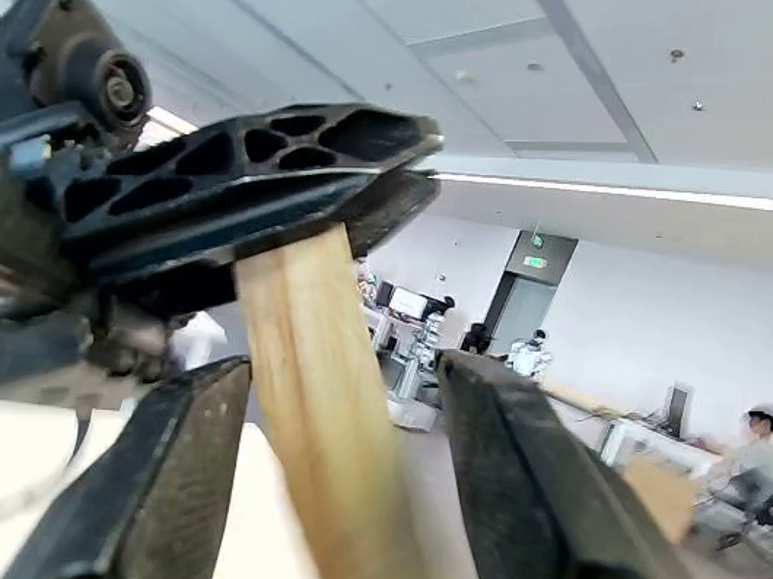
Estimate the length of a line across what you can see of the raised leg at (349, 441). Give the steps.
True size: about 2.5 cm
Edges: (280, 463), (395, 428)
Size in the image = sqrt((395 - 280)^2 + (463 - 428)^2) = 120 px
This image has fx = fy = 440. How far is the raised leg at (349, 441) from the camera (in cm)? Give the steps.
Depth = focal length * true size / size in the image = 440 * 2.5 / 120 = 9.2 cm
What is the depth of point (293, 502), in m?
0.091
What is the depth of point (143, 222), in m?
0.092
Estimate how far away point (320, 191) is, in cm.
9.1
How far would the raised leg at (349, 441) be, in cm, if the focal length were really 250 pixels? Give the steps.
Depth = focal length * true size / size in the image = 250 * 2.5 / 120 = 5.2 cm
